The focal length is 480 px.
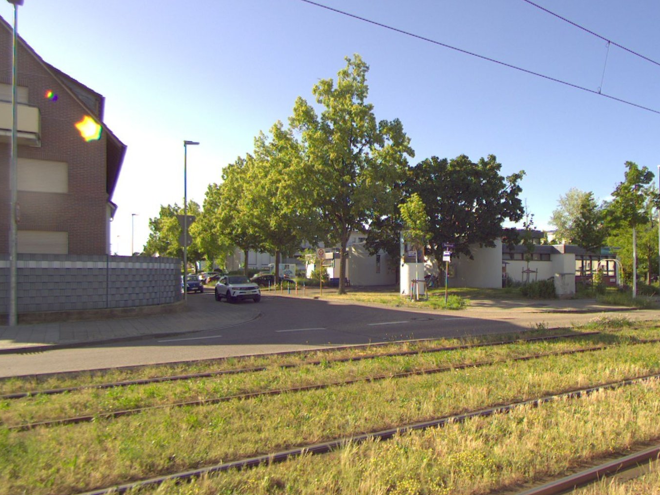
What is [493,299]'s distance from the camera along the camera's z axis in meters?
23.9

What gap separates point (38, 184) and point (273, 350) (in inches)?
602

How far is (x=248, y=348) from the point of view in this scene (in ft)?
31.9

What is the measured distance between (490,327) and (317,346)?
5.40 metres

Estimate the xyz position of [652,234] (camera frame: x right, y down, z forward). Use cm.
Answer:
(2184, -86, 3179)

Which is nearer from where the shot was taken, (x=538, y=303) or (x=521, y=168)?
(x=538, y=303)

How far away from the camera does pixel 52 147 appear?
20.0 metres

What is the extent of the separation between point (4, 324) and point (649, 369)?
15185mm

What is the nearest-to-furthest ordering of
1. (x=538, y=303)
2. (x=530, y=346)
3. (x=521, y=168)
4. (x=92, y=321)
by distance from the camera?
(x=530, y=346), (x=92, y=321), (x=538, y=303), (x=521, y=168)

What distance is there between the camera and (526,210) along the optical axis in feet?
94.4

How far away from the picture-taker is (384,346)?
9.28 m

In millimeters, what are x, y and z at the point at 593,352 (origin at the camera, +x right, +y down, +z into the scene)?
(4524, 1743, 8043)

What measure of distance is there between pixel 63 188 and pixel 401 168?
69.7ft

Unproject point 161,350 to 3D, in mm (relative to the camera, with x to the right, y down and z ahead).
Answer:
(-3359, 1983, 9759)

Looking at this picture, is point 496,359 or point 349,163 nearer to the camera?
point 496,359

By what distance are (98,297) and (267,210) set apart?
24233mm

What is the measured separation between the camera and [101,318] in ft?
49.3

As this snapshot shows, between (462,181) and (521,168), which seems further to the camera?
(521,168)

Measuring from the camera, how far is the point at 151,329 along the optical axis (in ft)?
42.9

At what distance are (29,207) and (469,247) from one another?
94.6 ft

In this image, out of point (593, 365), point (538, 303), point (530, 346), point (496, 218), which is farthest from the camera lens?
point (496, 218)

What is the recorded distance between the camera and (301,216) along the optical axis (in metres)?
39.8

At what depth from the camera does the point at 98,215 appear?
67.6ft
